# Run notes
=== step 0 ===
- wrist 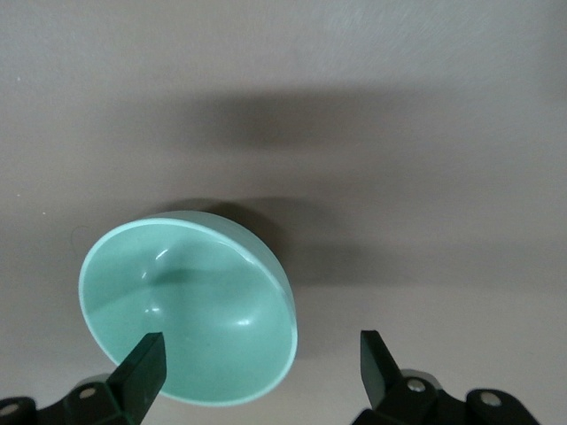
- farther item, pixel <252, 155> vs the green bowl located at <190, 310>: green bowl located at <190, 310>
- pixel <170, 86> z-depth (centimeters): 20.4
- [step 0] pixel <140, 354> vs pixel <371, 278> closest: pixel <140, 354>
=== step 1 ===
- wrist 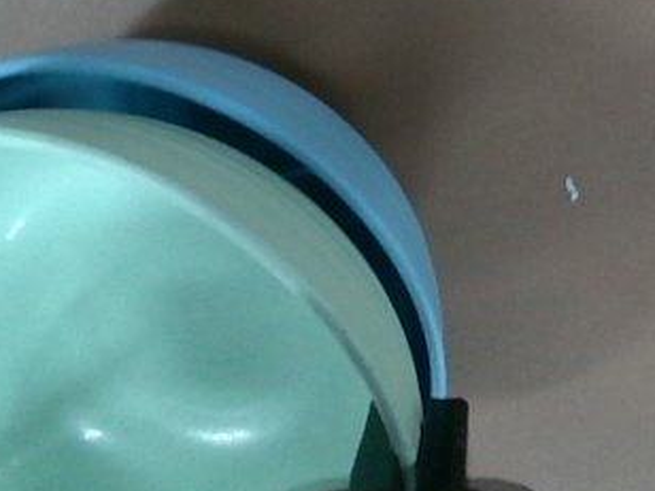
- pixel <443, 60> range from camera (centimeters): 19.0
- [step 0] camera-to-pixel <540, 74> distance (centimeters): 17.2
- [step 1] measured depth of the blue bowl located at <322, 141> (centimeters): 16.6
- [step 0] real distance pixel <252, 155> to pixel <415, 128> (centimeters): 9.7
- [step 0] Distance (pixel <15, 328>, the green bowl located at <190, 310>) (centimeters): 18.7
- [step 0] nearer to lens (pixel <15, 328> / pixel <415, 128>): pixel <415, 128>
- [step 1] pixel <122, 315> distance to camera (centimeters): 21.5
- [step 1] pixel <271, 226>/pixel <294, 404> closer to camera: pixel <271, 226>
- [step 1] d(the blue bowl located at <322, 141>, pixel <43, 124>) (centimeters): 5.2
